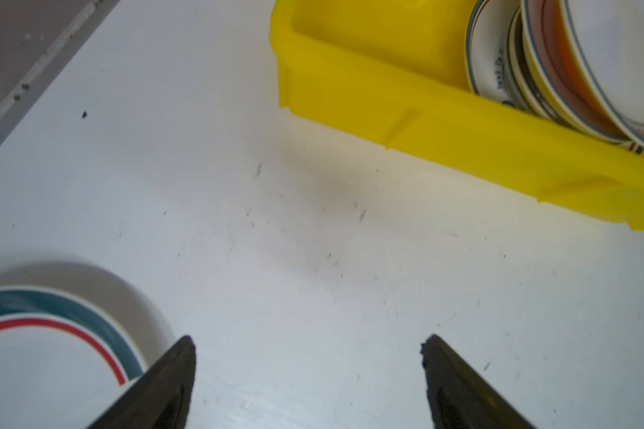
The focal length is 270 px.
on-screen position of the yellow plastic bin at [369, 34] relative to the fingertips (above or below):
Above.
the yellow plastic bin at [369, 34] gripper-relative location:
Right: 7cm, up: 10cm and forward: 25cm.
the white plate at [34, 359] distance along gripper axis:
6cm.
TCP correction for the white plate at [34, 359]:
Left: 18cm and down: 8cm.
